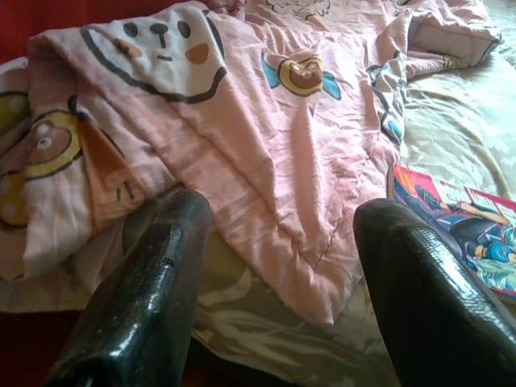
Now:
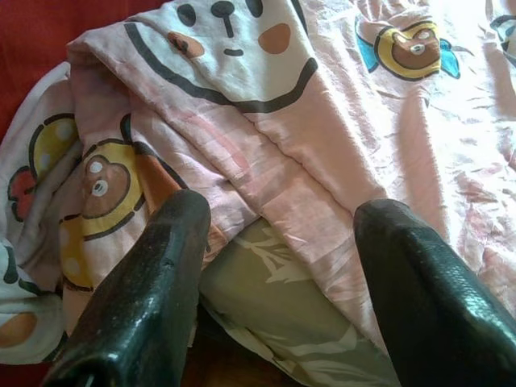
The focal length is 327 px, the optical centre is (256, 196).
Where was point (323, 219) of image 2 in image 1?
[226, 181]
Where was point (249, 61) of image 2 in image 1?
[176, 66]
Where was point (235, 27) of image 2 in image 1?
[167, 41]
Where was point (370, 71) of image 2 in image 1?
[272, 87]
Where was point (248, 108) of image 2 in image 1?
[173, 99]
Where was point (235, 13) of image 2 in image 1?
[168, 32]
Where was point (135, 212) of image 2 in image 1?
[72, 161]
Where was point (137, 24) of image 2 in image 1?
[90, 30]
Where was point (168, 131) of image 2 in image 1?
[107, 107]
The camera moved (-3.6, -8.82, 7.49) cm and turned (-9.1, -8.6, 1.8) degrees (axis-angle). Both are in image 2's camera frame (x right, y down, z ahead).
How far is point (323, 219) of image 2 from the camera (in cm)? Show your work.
In image 1: (226, 181)
Lens distortion: small
With the camera's turn undone = (226, 181) rotated by (9.1, 8.6, -1.8) degrees = (274, 128)
Disparity in y = 128 - 219 = -91 px
Pixels from centre = 128 - 196 = -68 px
Depth = (focal length * move down - pixels from centre * move ahead) / disparity = (327 * (-8.82) - (-68) * 7.49) / (-91) = (-2884.14 - (-509.32)) / (-91) = -2374.82 / (-91) = 26.1 cm
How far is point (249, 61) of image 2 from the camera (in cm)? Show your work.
In image 1: (176, 66)
Lens distortion: small
With the camera's turn undone = (176, 66) rotated by (9.1, 8.6, -1.8) degrees = (217, 8)
Disparity in y = 8 - 61 = -53 px
Pixels from centre = 8 - 196 = -188 px
Depth = (focal length * move down - pixels from centre * move ahead) / disparity = (327 * (-8.82) - (-188) * 7.49) / (-53) = (-2884.14 - (-1408.12)) / (-53) = -1476.02 / (-53) = 27.8 cm
